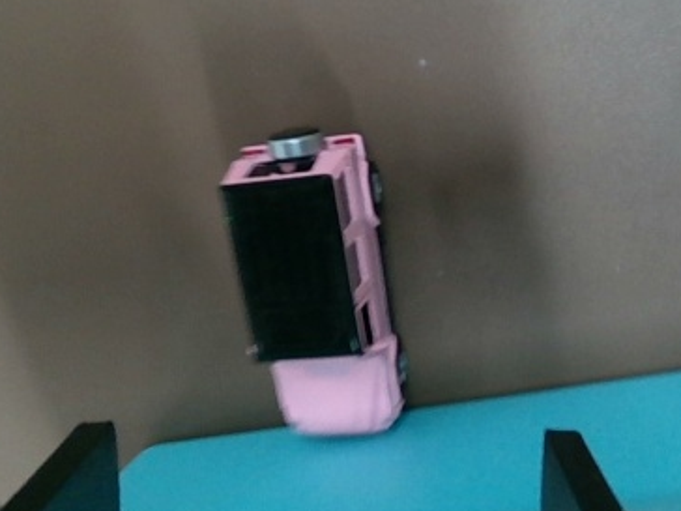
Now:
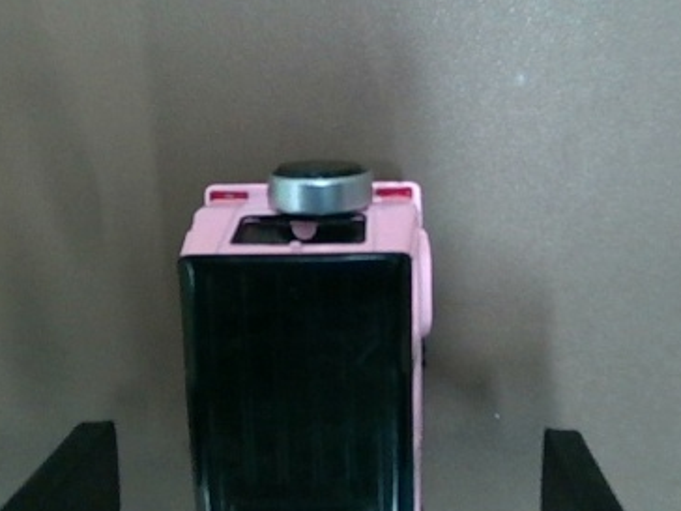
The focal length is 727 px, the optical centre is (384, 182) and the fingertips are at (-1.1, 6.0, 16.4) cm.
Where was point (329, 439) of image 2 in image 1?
[304, 275]
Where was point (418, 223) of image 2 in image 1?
[355, 156]
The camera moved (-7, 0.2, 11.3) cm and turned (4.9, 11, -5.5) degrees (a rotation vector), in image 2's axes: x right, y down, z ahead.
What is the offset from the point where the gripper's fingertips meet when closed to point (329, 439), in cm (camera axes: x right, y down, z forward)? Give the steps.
In image 1: (304, 275)
Lens distortion: small
Without the rotation = (304, 275) rotated by (-4.9, -11, 5.5) degrees = (143, 329)
Parallax in x = 143 - 329 = -186 px
Pixels from centre = 143 - 384 = -241 px
Depth = (focal length × move right - pixels from centre × move ahead) / parallax = (727 × (-7) - (-241) × 11.3) / (-186) = (-5089 - (-2723.3)) / (-186) = -2365.7 / (-186) = 12.7 cm
Right of the camera = (x - centre x) × depth / focal length = (329 - 384) × 12.7 / 727 = -1.0 cm
Down from the camera = (y - centre y) × depth / focal length = (439 - 182) × 12.7 / 727 = 4.5 cm
From the fingertips = (right, down, depth) - fingertips = (-1.0, 4.5, 12.7) - (-1.1, 6.0, 16.4) = (0.1, -1.5, -3.7) cm
Would closing now pinch that exact spot? no
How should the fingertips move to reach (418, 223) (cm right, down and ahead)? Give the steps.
In image 1: (355, 156)
Lens distortion: small
Without the rotation = (355, 156) rotated by (-4.9, -11, 5.5) degrees = (212, 209)
Parallax in x = 212 - 418 = -206 px
Pixels from centre = 212 - 384 = -172 px
Depth = (focal length × move right - pixels from centre × move ahead) / parallax = (727 × (-7) - (-172) × 11.3) / (-206) = (-5089 - (-1943.6)) / (-206) = -3145.4 / (-206) = 15.3 cm
Right of the camera = (x - centre x) × depth / focal length = (418 - 384) × 15.3 / 727 = 0.7 cm
Down from the camera = (y - centre y) × depth / focal length = (223 - 182) × 15.3 / 727 = 0.9 cm
From the fingertips = (right, down, depth) - fingertips = (0.7, 0.9, 15.3) - (-1.1, 6.0, 16.4) = (1.8, -5.1, -1.1) cm
Would closing now pinch that exact spot? no
